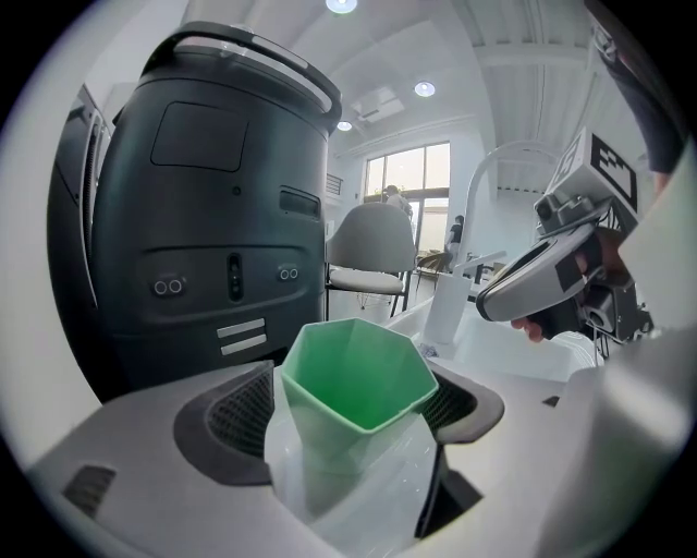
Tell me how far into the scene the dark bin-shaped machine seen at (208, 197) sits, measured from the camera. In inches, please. 7.9 inches
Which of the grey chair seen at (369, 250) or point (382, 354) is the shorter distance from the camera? point (382, 354)
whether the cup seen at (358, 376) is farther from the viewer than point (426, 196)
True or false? false
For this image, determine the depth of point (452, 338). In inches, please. 9.7 inches
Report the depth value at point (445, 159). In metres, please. 3.753 metres
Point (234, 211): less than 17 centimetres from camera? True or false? false
